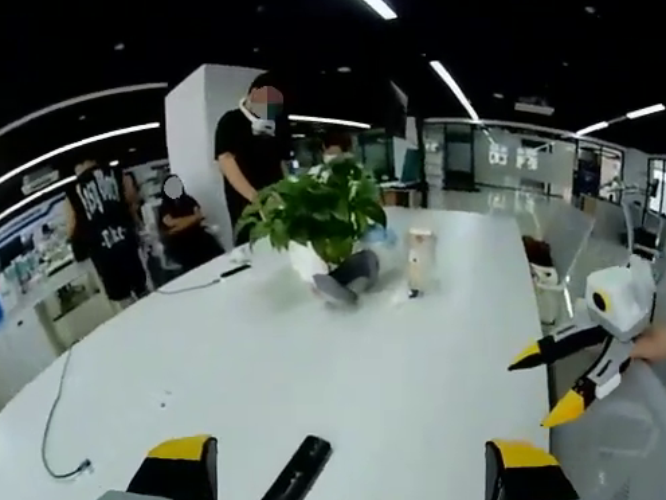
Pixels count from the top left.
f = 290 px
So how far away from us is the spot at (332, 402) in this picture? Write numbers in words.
fifteen inches

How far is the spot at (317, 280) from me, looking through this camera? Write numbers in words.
twenty-five inches

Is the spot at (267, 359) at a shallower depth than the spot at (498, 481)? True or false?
false

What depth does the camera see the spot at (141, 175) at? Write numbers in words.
one hundred fifty-one inches

